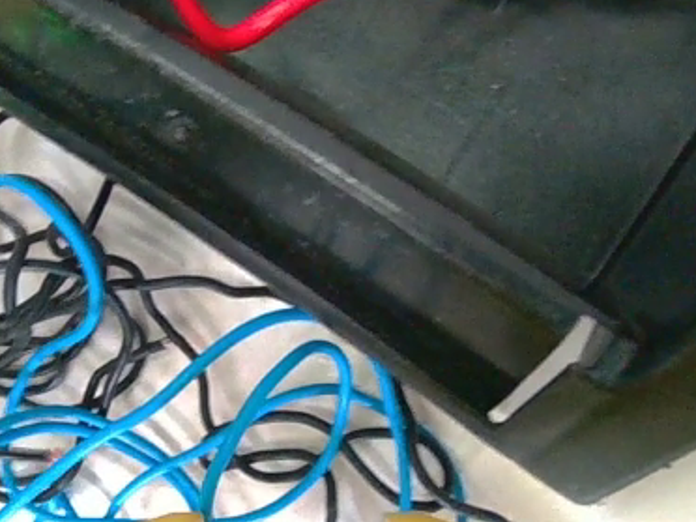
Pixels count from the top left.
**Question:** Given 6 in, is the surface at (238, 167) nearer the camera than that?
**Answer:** Yes

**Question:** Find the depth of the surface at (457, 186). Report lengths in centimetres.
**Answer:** Approx. 12.3 cm

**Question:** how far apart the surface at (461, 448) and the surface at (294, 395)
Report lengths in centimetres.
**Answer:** Approx. 2.9 cm

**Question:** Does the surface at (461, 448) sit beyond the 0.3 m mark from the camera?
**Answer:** No

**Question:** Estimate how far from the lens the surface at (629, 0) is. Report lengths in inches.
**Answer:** Approx. 4.7 in

